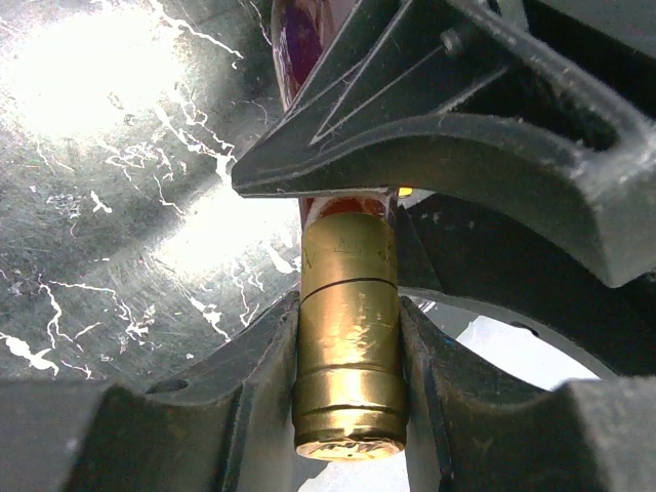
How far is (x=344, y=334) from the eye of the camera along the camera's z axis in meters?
0.111

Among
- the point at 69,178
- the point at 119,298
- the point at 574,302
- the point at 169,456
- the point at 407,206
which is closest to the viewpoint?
the point at 169,456

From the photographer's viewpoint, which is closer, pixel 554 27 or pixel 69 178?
pixel 554 27

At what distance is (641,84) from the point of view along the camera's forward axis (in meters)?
0.070

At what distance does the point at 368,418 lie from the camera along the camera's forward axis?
10.2cm

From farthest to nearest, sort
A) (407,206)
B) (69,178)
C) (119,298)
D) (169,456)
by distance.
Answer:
1. (119,298)
2. (69,178)
3. (407,206)
4. (169,456)

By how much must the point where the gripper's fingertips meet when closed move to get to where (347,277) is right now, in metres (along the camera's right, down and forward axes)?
(-0.002, -0.011, -0.031)

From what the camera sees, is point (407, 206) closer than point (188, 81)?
Yes

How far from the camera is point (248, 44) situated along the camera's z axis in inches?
12.12

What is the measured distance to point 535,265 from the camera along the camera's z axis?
12.6 cm

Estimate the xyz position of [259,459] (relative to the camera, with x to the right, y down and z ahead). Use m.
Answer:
(-0.012, 0.039, 0.082)

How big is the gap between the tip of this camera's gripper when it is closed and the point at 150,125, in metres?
0.211

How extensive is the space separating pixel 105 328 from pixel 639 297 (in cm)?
30.4

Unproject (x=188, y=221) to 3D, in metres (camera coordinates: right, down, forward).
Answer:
(-0.096, -0.017, 0.313)

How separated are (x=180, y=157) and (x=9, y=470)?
29.3cm

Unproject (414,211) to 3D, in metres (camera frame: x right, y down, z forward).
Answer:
(0.032, -0.013, 0.163)

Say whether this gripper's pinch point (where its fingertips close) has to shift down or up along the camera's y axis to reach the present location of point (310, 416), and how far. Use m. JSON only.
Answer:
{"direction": "down", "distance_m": 0.021}

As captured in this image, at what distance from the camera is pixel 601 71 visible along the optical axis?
0.260 ft

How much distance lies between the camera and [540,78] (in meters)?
0.065

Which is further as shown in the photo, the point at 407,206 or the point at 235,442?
the point at 407,206

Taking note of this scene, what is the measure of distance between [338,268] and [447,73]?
2.17 inches

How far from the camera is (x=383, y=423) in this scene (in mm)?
103

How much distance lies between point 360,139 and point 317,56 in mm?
90

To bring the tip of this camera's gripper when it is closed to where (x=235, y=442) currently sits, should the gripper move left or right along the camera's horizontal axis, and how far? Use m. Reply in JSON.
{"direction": "left", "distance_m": 0.021}

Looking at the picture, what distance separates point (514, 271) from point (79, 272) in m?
0.268

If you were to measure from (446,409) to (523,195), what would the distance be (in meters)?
0.035

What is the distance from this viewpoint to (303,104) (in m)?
0.135
